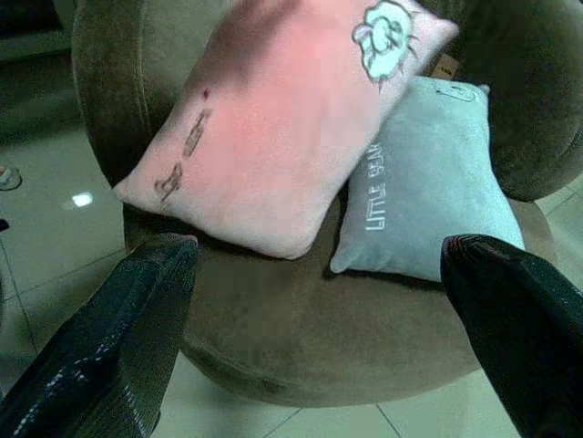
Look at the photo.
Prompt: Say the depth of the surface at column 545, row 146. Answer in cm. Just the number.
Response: 63.5

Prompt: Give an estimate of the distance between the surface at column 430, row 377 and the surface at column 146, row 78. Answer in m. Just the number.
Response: 0.521

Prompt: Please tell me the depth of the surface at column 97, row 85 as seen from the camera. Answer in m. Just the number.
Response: 0.471

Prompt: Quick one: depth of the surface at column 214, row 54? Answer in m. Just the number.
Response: 0.416

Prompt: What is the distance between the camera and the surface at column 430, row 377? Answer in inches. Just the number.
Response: 18.8

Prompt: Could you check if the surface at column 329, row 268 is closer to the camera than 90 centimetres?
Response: Yep

